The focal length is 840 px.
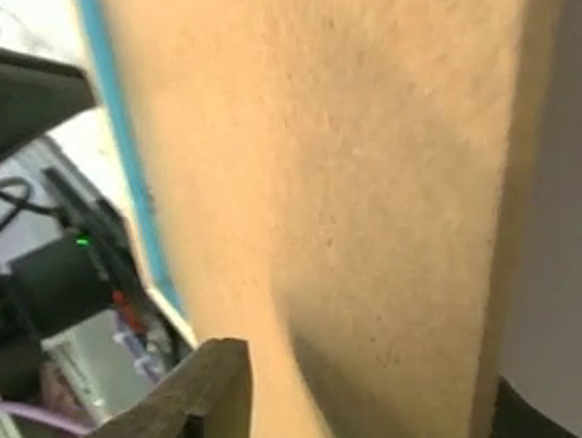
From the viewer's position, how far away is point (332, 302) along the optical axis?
0.130m

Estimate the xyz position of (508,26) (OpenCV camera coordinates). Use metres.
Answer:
(0.016, -0.014, 0.061)

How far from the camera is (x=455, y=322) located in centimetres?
8.6

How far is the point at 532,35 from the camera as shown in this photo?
0.197 feet

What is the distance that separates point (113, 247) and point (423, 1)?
0.535 meters

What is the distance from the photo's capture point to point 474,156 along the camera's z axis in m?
0.072

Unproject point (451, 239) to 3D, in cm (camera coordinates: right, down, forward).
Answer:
(1.6, 0.2, 8.1)

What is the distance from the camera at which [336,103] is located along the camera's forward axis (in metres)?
0.103

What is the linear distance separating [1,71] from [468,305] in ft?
1.084

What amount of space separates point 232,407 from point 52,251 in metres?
0.494

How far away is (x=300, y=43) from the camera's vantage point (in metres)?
0.111

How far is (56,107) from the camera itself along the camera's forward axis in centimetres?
39.0

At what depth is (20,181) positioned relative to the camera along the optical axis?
65.0 cm

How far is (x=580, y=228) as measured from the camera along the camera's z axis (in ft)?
0.599

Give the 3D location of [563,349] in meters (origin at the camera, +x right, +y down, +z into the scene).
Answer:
(0.070, 0.034, 0.208)
